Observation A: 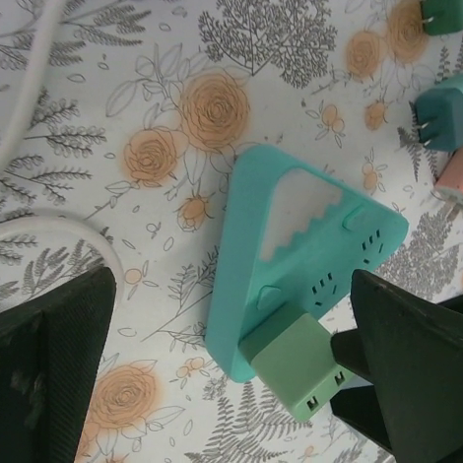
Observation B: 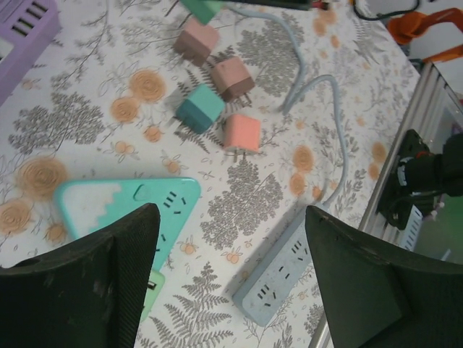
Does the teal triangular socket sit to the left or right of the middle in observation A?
right
